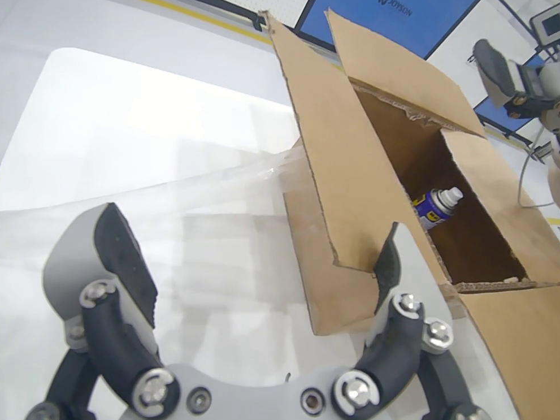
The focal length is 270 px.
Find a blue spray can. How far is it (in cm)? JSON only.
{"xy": [434, 207], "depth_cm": 35.4}
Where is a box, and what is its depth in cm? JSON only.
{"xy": [389, 129], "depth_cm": 35.3}
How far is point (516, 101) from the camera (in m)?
0.204
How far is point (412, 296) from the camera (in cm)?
8.5
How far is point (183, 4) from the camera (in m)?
1.908
